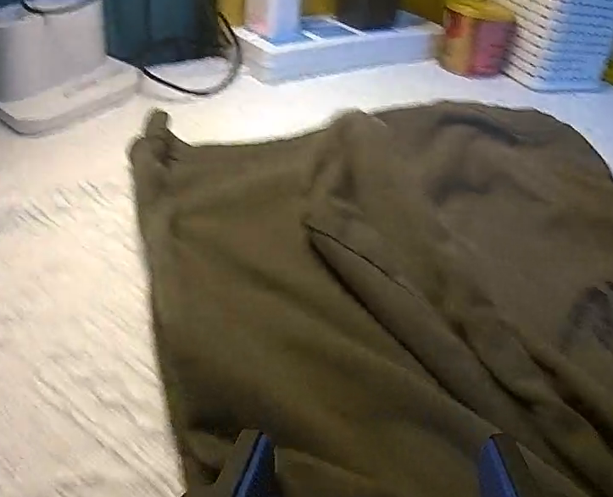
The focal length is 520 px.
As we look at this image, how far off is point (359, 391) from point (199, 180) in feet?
0.467

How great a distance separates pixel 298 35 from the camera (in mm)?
388

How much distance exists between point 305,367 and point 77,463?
0.086m

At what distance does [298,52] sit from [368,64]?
0.069 m

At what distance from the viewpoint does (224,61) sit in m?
0.404

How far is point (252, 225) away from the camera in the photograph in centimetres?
23.0

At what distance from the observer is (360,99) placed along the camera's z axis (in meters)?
0.363

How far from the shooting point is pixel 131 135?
0.308m

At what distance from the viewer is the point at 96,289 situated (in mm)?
209

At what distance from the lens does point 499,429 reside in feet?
0.478

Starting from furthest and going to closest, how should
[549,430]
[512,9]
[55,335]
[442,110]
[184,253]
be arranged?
[512,9] → [442,110] → [184,253] → [55,335] → [549,430]

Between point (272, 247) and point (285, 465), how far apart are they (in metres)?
0.100

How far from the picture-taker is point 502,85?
41.1 centimetres

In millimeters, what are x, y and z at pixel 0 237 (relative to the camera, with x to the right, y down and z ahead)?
(-155, -10, 230)

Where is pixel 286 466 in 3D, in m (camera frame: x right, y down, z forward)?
(-0.007, 0.062, 0.141)

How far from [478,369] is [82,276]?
0.167 meters

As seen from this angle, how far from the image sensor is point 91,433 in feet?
0.523

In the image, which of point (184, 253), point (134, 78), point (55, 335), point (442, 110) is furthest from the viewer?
point (134, 78)

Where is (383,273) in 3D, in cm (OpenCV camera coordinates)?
(2.8, 0.9, 19.0)

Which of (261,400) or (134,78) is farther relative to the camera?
(134,78)

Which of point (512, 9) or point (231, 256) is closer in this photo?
point (231, 256)

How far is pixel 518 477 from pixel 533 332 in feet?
0.371

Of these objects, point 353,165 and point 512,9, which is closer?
point 353,165
